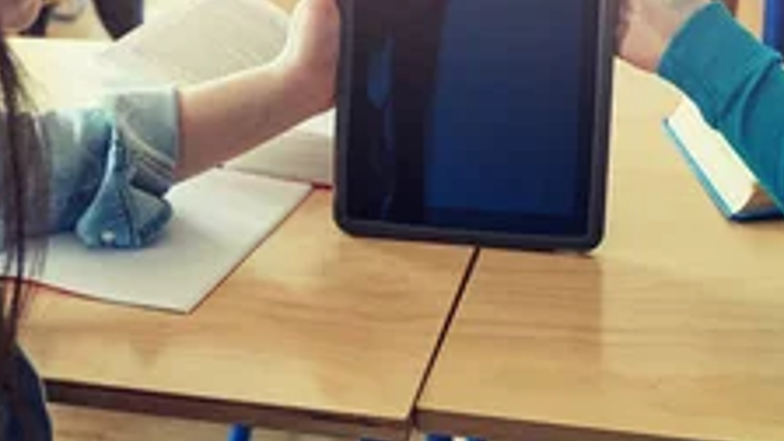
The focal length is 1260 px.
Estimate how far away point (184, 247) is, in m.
0.952
